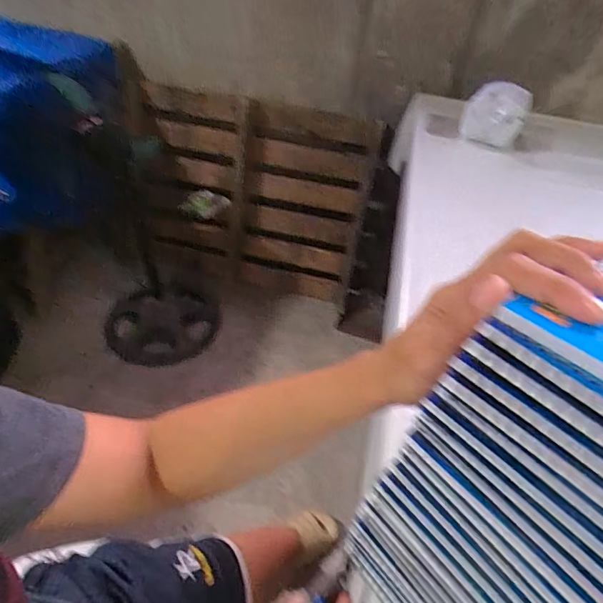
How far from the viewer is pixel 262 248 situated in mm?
1646

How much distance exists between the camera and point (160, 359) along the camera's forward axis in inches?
59.83

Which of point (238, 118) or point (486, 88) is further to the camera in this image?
point (238, 118)

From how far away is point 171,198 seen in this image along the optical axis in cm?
163.7

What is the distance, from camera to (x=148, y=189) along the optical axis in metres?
1.68

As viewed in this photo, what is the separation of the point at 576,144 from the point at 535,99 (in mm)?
237

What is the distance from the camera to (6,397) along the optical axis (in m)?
0.26

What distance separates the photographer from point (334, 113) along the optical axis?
4.388ft

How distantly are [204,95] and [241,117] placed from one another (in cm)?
15.7

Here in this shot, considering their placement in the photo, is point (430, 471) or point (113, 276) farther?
point (113, 276)

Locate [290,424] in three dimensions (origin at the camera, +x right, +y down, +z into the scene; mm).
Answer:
(-8, 88, 295)

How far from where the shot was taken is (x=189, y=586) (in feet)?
1.47

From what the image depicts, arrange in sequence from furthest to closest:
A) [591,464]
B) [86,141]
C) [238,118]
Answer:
[238,118]
[86,141]
[591,464]

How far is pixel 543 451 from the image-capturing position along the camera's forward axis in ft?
0.54

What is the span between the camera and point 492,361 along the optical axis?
0.17m

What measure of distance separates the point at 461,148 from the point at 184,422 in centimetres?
102.0

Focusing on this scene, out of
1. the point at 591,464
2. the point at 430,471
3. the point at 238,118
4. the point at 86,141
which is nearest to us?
the point at 591,464

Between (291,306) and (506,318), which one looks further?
(291,306)

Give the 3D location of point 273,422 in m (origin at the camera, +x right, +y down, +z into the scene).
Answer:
(-0.020, 0.088, 0.300)

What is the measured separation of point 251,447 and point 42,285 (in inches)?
59.12

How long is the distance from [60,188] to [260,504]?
1.08 metres

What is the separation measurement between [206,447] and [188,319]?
124.2cm

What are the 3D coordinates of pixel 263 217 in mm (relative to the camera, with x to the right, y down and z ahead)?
(-142, -318, 1566)
